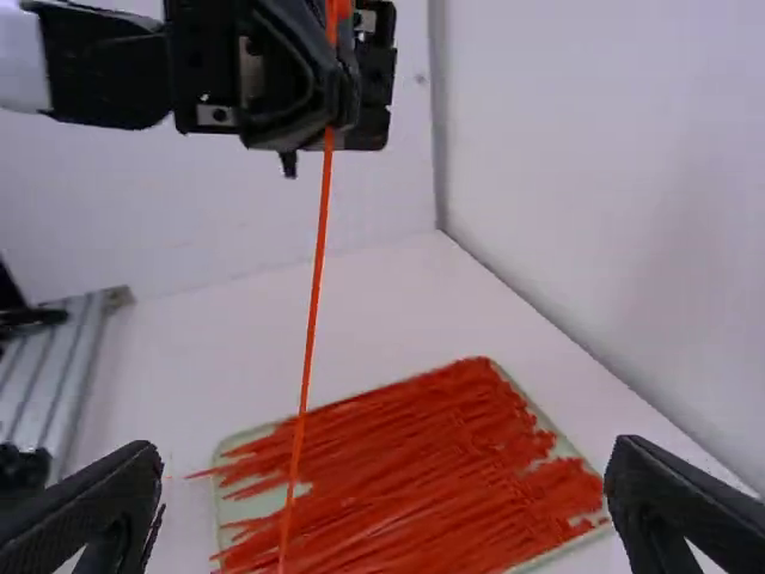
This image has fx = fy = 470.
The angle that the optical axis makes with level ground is 32°.
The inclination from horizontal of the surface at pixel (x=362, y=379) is 0°.
